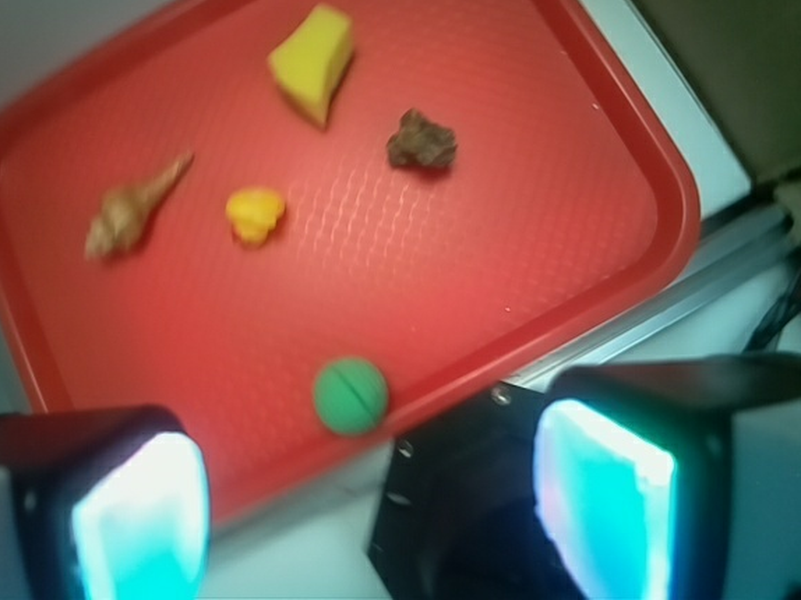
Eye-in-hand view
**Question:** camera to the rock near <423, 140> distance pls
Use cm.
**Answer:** About 24.4 centimeters

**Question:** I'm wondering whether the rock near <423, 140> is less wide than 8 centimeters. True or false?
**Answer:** True

